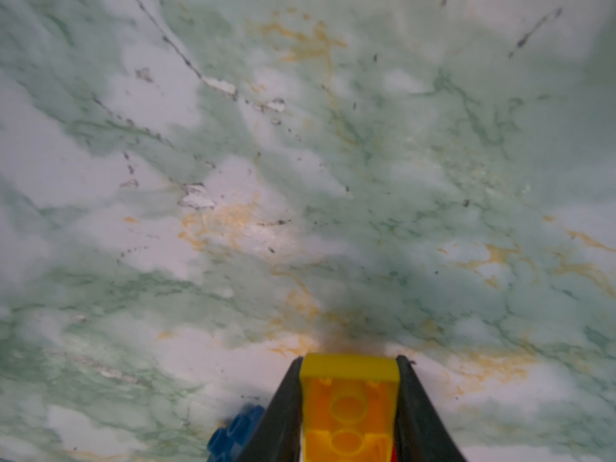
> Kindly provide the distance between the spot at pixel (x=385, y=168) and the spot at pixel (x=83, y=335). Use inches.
6
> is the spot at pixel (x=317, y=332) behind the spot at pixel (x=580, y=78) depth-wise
Yes
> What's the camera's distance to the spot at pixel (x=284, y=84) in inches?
3
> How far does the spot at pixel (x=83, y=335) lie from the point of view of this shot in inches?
5
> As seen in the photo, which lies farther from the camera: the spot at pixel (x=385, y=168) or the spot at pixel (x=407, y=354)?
spot at pixel (x=407, y=354)
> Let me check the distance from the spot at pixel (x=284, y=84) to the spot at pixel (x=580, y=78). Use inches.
3
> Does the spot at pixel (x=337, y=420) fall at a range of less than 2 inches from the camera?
No
